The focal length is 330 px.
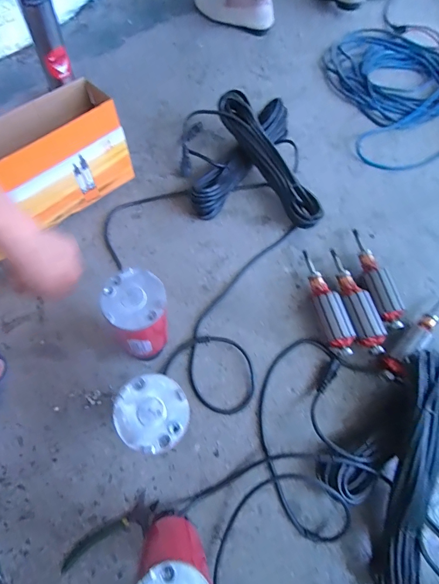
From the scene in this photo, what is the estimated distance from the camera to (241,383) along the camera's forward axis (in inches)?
23.46

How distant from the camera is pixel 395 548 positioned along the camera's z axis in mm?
495

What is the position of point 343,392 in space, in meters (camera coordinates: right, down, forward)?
(0.212, 0.176, 0.624)

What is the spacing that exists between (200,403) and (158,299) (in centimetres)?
27.0

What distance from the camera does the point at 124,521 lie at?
500mm

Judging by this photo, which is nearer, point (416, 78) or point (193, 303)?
point (193, 303)

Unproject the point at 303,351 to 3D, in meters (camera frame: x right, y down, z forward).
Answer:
(0.146, 0.107, 0.632)

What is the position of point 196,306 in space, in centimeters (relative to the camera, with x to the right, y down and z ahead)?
(-4.9, 2.7, 63.4)

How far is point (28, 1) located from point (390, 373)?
927 millimetres

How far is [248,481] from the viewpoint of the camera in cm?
53.7

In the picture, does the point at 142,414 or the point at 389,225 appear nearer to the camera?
the point at 142,414

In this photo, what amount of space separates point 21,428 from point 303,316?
53.2 centimetres

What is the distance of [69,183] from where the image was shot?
59.8 centimetres

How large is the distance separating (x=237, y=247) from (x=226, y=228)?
49 millimetres

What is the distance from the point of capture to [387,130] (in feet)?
2.90

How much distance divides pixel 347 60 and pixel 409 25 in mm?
266

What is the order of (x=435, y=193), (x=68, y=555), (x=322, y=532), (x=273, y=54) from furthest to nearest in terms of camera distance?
(x=273, y=54), (x=435, y=193), (x=322, y=532), (x=68, y=555)

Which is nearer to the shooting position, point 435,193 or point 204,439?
point 204,439

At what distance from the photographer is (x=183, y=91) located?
0.86 meters

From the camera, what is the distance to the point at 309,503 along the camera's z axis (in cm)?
54.5

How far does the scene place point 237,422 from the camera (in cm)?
57.3

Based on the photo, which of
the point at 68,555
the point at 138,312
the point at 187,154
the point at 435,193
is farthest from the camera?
the point at 435,193

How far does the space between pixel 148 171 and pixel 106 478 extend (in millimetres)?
611
